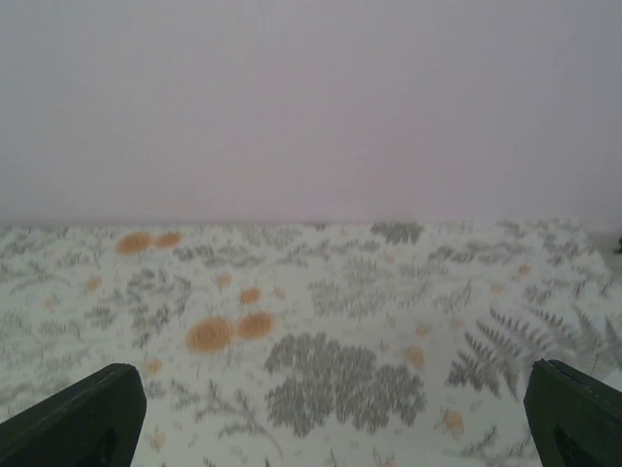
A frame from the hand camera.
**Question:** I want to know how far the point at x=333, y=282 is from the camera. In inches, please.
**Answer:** It's 16.1 inches away.

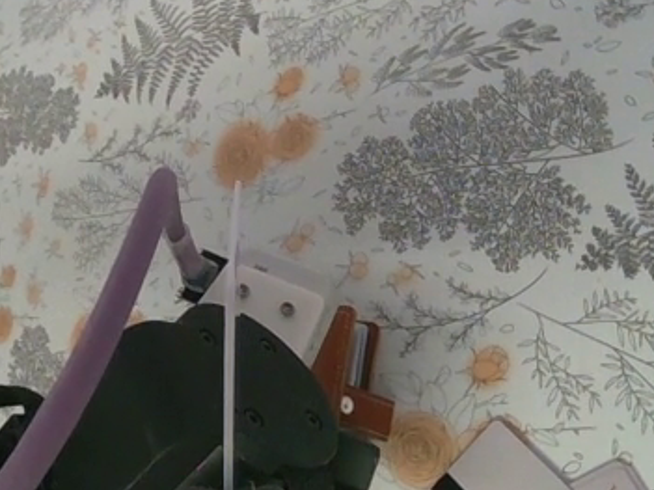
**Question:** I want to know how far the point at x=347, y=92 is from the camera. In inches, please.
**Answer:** It's 19.3 inches away.

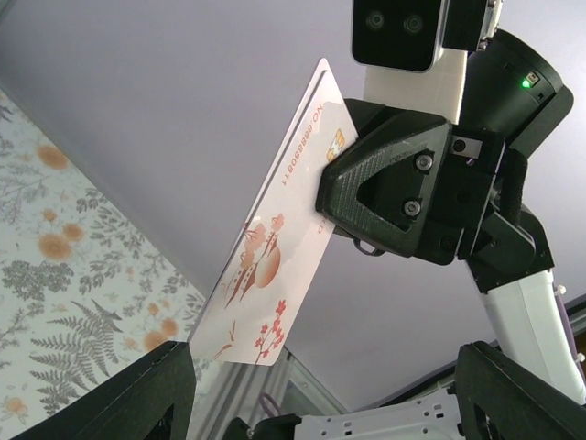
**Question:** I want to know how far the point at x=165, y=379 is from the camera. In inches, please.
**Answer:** It's 3.3 inches away.

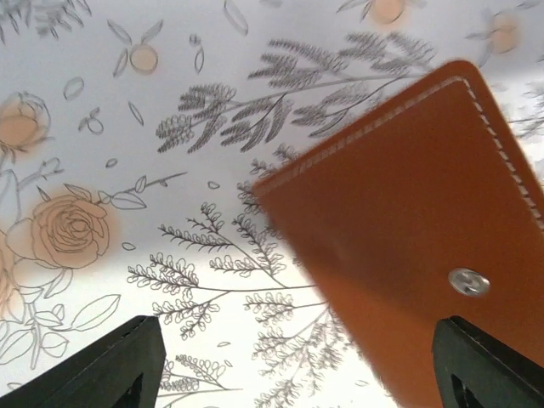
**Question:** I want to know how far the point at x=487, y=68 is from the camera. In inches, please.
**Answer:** It's 5.3 inches away.

